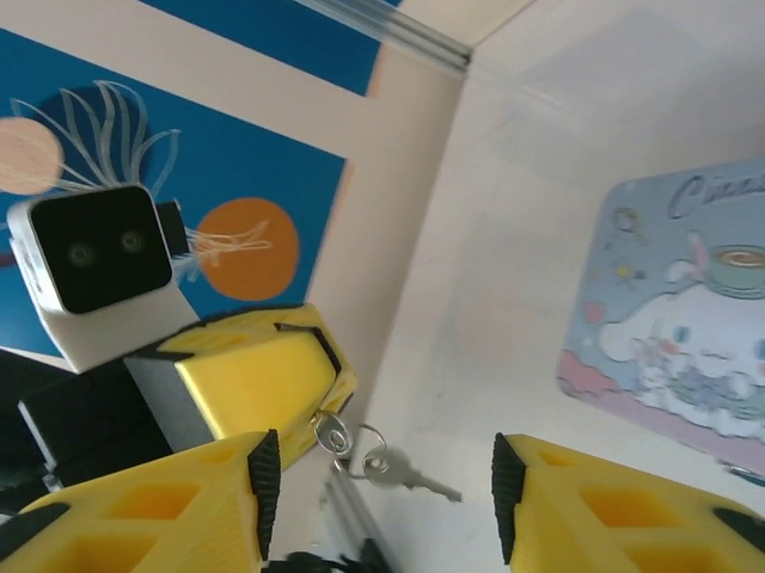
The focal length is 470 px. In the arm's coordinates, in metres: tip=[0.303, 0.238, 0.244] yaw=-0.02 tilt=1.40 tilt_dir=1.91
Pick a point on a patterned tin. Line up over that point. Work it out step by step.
Patterned tin: pixel (681, 346)
Where the gripper would land: right of the picture
Offset right in the picture ≈ -0.018 m
Offset up in the picture ≈ 0.082 m
Picture right, in the arm's axes = (cos(yaw), sin(yaw)) = (cos(-0.02), sin(-0.02)) = (1.000, -0.020)
Picture up, in the arm's axes = (-sin(yaw), cos(yaw)) = (0.020, 1.000)
Move = offset right × picture right + offset up × picture up = -0.018 × (1.000, -0.020) + 0.082 × (0.020, 1.000) = (-0.016, 0.082) m
New position = tip + move = (0.303, 0.238) + (-0.016, 0.082) = (0.287, 0.320) m
Length of the move = √((-0.016)² + 0.082²) = 0.084 m
Already lined up (within 0.02 m)? 0.084 ≥ 0.02, so no
